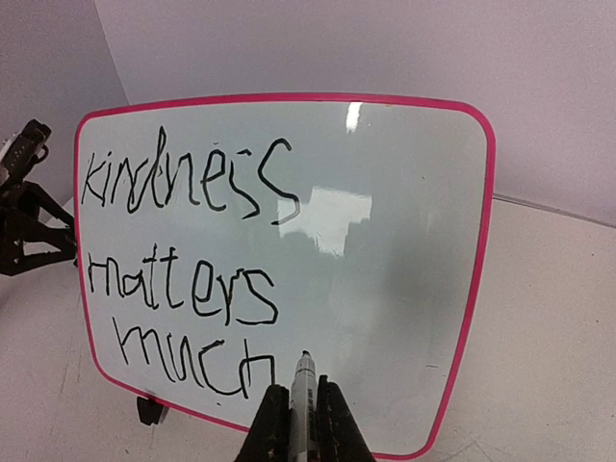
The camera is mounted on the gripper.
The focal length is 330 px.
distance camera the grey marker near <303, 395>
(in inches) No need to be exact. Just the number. 3
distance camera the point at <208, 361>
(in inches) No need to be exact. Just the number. 10
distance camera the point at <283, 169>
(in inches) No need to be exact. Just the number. 9
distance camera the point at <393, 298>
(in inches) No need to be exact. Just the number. 8
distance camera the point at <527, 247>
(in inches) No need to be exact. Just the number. 16
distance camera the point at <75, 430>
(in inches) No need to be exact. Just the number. 11
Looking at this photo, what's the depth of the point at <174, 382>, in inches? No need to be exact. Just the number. 11
